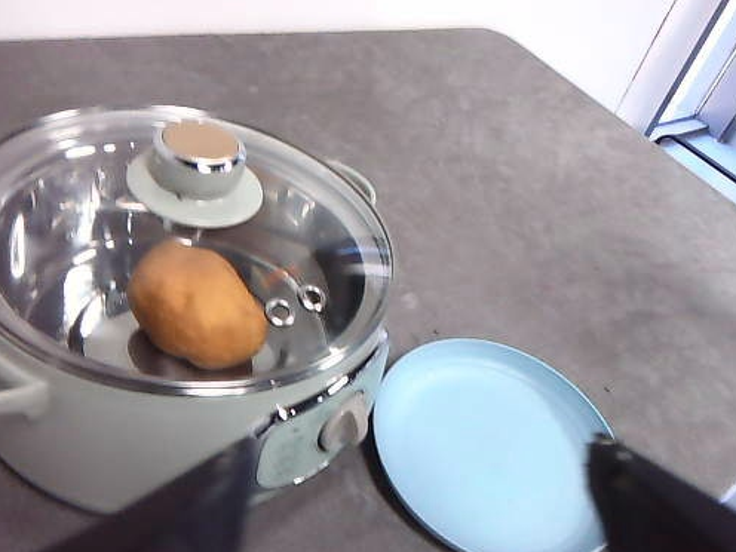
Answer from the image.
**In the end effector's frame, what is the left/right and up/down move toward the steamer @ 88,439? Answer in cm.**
Shift 16.3 cm left and 9.8 cm down.

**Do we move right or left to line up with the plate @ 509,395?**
Looks like right.

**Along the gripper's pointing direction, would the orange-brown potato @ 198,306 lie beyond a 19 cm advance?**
yep

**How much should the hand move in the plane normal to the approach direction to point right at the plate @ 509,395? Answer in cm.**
It's 7.1 cm right and 17.9 cm down.

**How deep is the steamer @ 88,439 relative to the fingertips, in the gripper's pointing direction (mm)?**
Around 174 mm to go.

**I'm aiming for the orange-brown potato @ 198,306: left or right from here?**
Left, no doubt.

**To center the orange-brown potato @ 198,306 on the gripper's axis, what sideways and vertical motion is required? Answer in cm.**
Shift 13.0 cm left and 5.7 cm down.

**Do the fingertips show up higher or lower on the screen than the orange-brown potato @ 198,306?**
In the picture, the fingertips appear lower than the orange-brown potato @ 198,306.

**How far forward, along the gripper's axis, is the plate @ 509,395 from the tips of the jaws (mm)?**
381 mm ahead.

